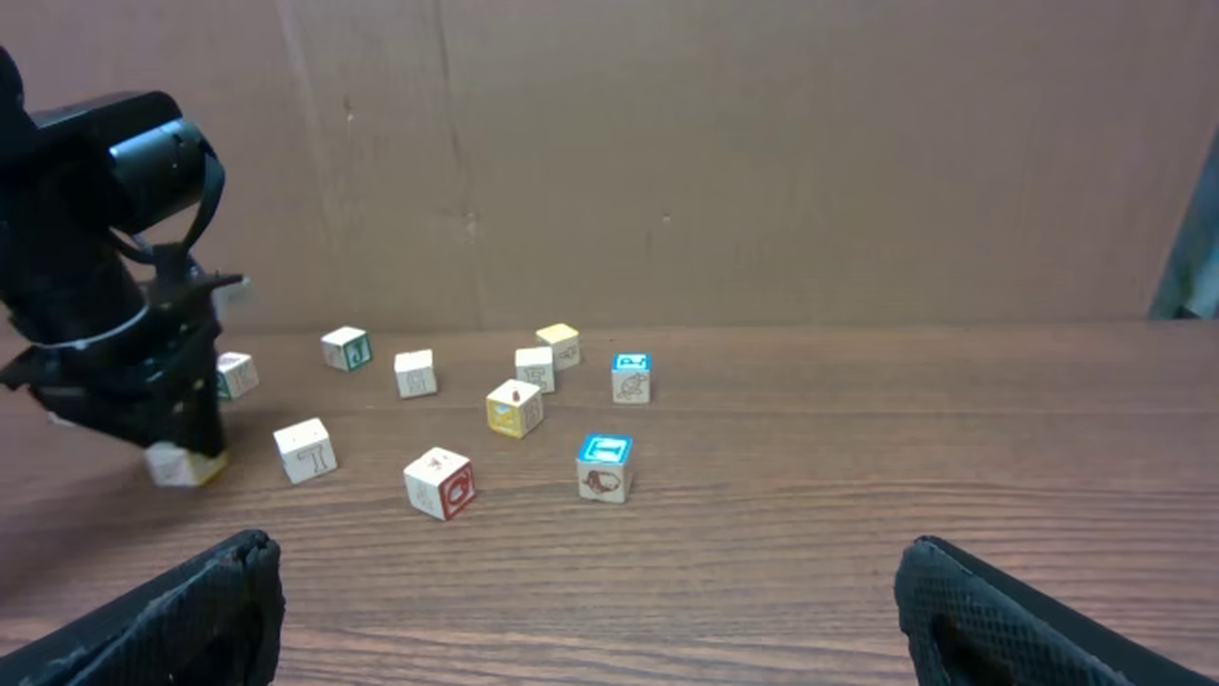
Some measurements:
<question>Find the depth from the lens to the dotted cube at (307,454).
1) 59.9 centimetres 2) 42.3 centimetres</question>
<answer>2</answer>
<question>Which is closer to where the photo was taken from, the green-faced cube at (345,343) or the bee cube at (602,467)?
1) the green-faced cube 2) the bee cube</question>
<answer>2</answer>
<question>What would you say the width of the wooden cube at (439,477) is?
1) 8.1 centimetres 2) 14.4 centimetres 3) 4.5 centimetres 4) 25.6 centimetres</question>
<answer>3</answer>
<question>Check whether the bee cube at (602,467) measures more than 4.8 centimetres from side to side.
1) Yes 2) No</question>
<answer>2</answer>
